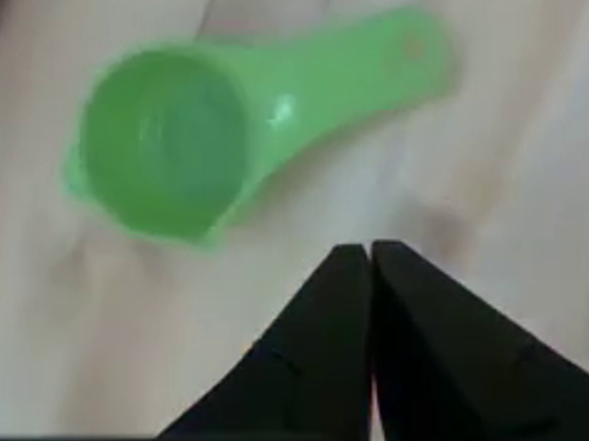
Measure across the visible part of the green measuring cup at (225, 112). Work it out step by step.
Physical span ≈ 11.9 cm
Endpoints: (89, 201), (370, 18)
Span in the image = √((370 − 89)² + (201 − 18)²) = 335 px
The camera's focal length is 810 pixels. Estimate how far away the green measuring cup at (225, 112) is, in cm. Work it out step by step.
Distance = focal length × physical span / span in the image = 810 × 11.9 / 335 = 28.8 cm
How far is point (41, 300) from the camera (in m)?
0.348
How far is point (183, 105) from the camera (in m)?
0.298
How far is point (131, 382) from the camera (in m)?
0.336
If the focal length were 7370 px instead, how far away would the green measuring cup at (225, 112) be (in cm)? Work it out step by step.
Distance = focal length × physical span / span in the image = 7370 × 11.9 / 335 = 261.8 cm
